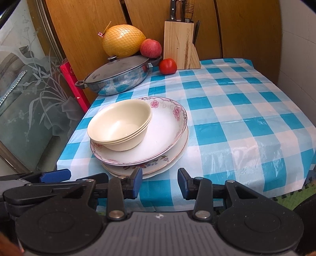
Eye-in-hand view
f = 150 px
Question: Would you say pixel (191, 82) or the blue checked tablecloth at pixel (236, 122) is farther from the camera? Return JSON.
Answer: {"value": "pixel (191, 82)"}

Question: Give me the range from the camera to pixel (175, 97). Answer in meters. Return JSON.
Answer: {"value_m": 0.401}

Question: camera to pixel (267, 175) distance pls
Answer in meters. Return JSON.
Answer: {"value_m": 0.205}

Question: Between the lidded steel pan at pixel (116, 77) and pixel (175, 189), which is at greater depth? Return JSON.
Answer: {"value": "lidded steel pan at pixel (116, 77)"}

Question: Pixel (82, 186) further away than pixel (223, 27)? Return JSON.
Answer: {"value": false}

